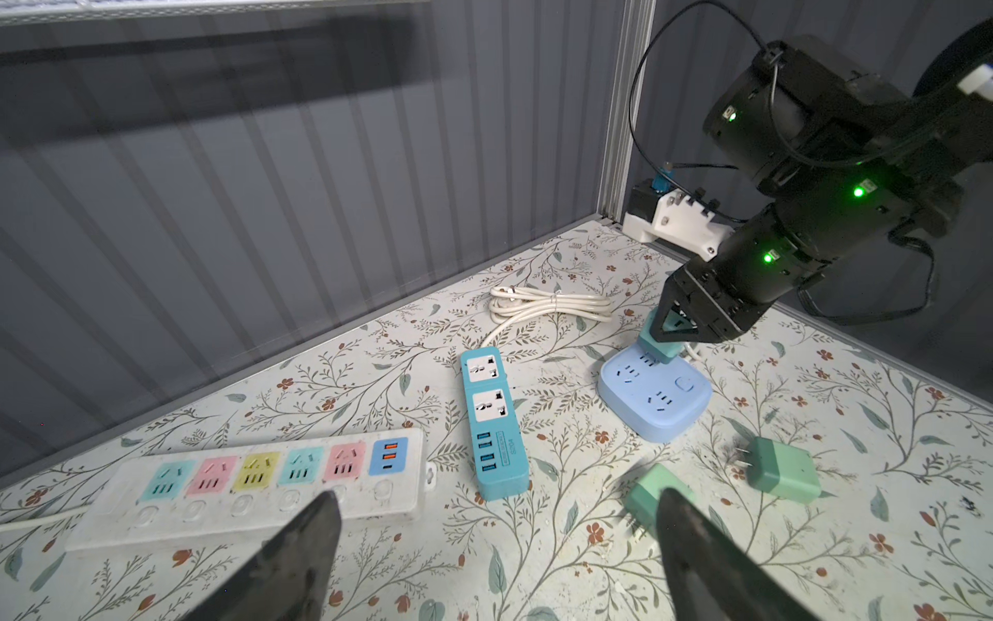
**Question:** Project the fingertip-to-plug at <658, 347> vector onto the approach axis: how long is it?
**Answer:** 25.3 cm

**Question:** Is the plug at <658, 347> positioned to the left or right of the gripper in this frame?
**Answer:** right

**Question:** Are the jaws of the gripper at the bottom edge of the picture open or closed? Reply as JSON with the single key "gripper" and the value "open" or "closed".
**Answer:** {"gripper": "open"}

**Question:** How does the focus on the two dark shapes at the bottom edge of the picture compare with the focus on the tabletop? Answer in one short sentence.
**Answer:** The dark shapes at the bottom edge are blurry, while the tabletop is fairly sharp.

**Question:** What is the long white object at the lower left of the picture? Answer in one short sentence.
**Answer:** It is a power strip with a row of differently coloured sockets.

